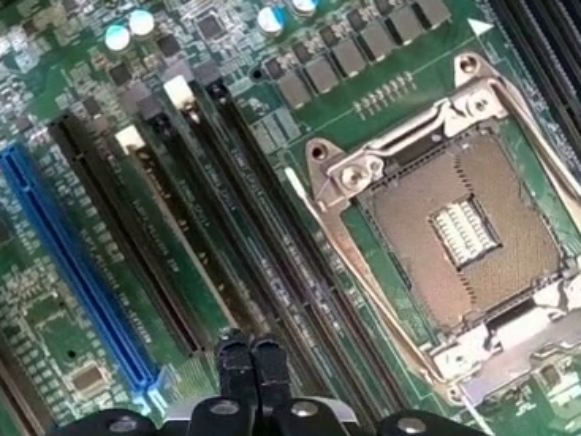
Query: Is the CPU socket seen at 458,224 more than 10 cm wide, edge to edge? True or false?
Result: false
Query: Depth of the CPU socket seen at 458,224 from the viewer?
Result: 20.5 cm
